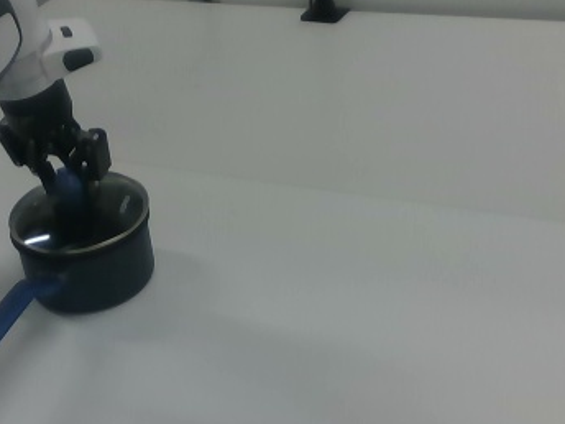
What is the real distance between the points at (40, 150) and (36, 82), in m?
0.125
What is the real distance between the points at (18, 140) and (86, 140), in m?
0.113
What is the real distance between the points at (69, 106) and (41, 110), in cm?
4.1
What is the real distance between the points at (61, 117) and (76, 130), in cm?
2.8
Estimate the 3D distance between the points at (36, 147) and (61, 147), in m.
0.035
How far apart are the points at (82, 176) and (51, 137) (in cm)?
6.0
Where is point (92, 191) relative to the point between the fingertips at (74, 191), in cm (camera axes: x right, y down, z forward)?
2.4, 0.1, -3.2
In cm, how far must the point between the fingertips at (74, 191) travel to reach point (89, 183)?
4.7
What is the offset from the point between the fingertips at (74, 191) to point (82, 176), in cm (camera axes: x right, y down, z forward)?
1.5, -1.5, -5.5
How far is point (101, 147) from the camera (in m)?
1.109
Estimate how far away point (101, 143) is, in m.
1.102
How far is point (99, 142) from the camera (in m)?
1.098
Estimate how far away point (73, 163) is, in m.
1.121
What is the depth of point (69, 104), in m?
1.090
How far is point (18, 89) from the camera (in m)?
1.028
